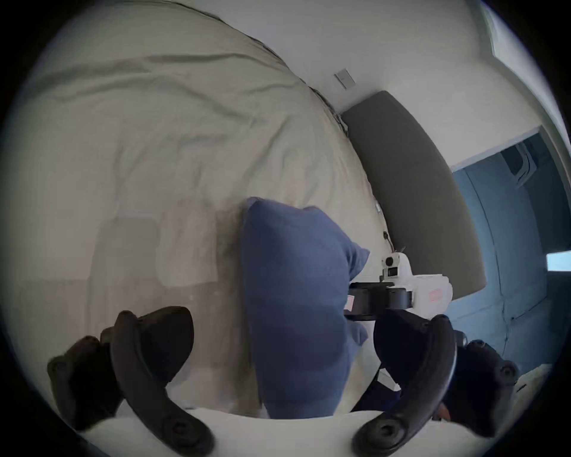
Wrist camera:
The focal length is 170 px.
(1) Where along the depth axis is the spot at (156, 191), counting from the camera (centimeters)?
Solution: 9.9 cm
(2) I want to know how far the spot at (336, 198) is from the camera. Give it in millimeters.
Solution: 359 mm
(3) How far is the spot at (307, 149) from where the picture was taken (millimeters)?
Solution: 342 mm
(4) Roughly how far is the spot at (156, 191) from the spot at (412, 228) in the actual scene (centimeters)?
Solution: 97.8 cm
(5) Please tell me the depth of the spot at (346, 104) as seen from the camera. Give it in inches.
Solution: 42.6 in
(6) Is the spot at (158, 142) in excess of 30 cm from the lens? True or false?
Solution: False
